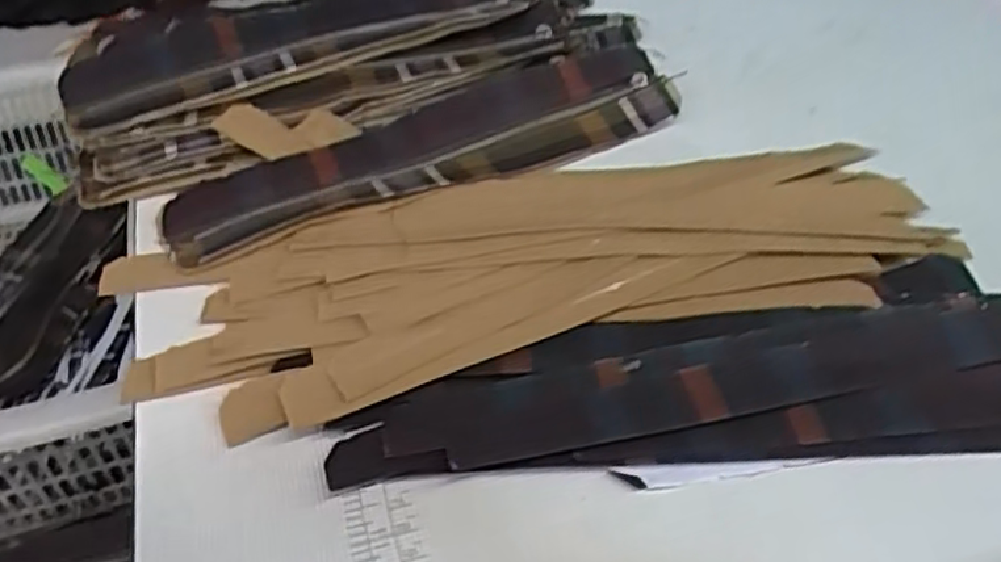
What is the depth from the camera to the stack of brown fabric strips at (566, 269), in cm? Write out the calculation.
Edges: (124, 378), (926, 204)
Real span across the line of sight ≈ 33.8 cm
Span in the image = √((926 - 124)² + (378 - 204)²) = 821 px
Focal length ≈ 880 px
Distance from the camera = focal length · real span / span in the image = 880 · 33.8 / 821 = 36.2 cm
